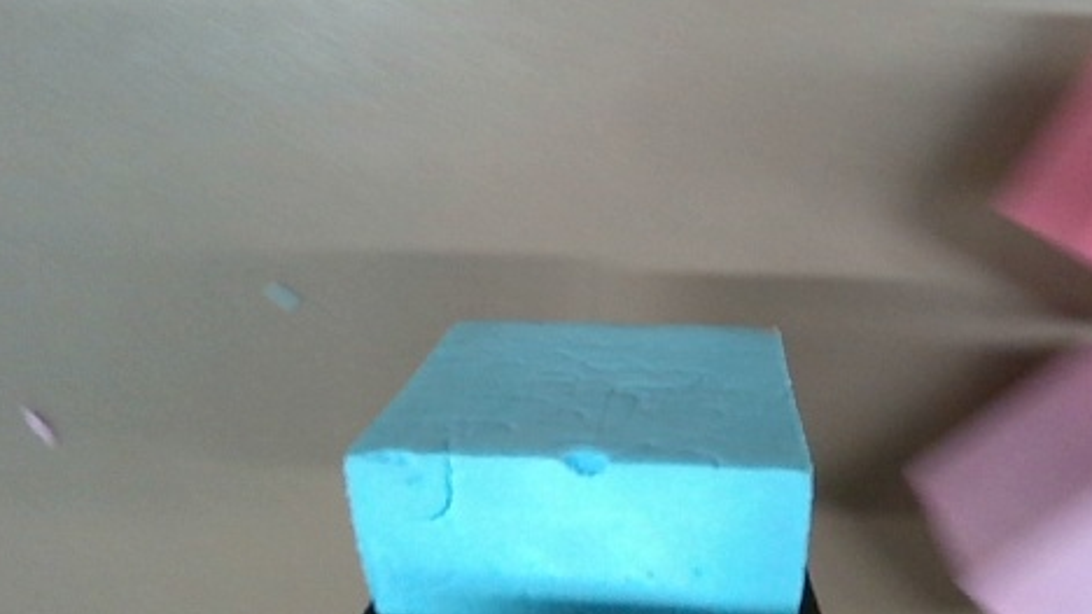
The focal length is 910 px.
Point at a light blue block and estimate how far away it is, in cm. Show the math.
Position in the image: (582, 498)
Endpoints: (364, 568), (800, 580)
Span in pixels = sqrt((800 - 364)**2 + (580 - 568)**2) = 436 px
Real span ~ 6.0 cm
Distance from the camera = focal length * real span / span in pixels = 910 * 6.0 / 436 = 12.5 cm
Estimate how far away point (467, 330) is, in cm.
17.1
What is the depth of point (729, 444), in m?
0.124
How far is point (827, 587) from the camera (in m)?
0.271
